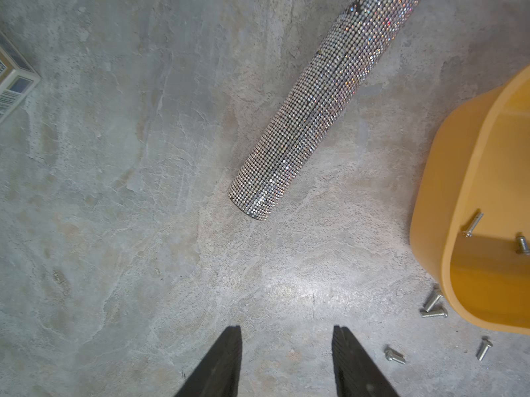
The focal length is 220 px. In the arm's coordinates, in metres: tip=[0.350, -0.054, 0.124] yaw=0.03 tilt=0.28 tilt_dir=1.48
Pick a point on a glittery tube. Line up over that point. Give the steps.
Glittery tube: pixel (364, 29)
Where the gripper would land: (284, 240)
Error right in the picture ≈ 0.049 m
Error up in the picture ≈ 0.143 m
Picture right, in the arm's axes = (cos(yaw), sin(yaw)) = (cos(0.03), sin(0.03)) = (1.000, 0.030)
Picture up, in the arm's axes = (-sin(yaw), cos(yaw)) = (-0.030, 1.000)
Move = error right × picture right + error up × picture up = 0.049 × (1.000, 0.030) + 0.143 × (-0.030, 1.000) = (0.045, 0.144) m
Target = tip + move = (0.350, -0.054) + (0.045, 0.144) = (0.395, 0.090) m
Length of the move = √(0.045² + 0.144²) = 0.151 m
Lined up before the move (within 0.02 m)? 0.151 ≥ 0.02, so no
